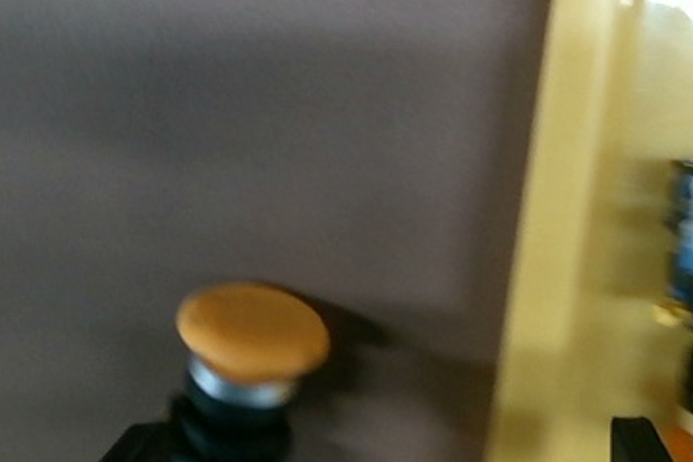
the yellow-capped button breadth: 37 millimeters
